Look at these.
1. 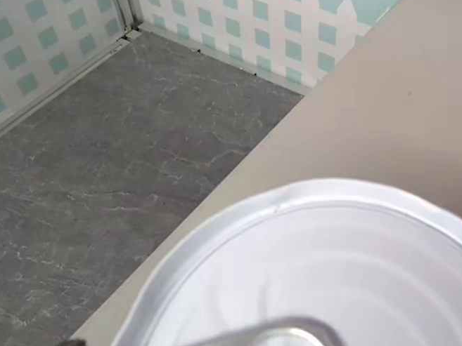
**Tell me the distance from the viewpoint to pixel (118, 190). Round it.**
66 centimetres.

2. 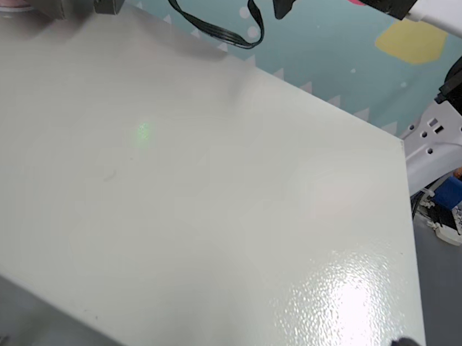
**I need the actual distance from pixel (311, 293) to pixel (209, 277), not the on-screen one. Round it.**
5 centimetres.

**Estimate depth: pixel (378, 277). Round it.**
19 centimetres.

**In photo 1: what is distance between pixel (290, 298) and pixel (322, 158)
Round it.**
10 centimetres.

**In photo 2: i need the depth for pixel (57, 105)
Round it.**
18 centimetres.

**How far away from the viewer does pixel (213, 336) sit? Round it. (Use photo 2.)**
14 centimetres.

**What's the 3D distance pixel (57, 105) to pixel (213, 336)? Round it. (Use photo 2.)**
13 centimetres.

